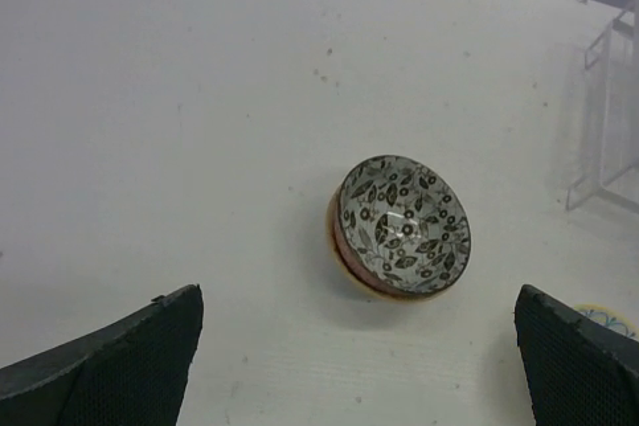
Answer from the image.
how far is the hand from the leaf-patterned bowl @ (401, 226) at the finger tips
30.6 centimeters
